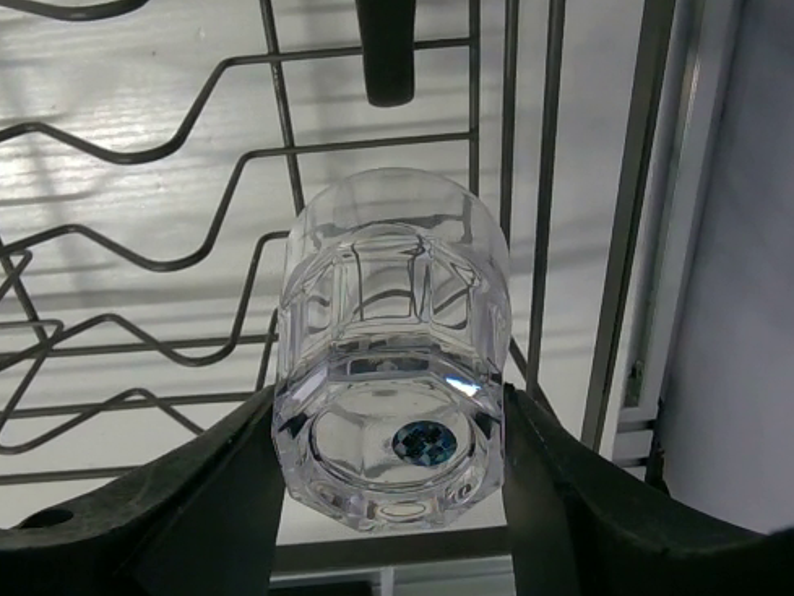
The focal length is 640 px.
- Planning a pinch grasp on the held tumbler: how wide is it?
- roughly 5.0 centimetres
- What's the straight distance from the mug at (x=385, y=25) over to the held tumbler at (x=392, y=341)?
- roughly 7.0 centimetres
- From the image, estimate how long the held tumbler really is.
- roughly 8.7 centimetres
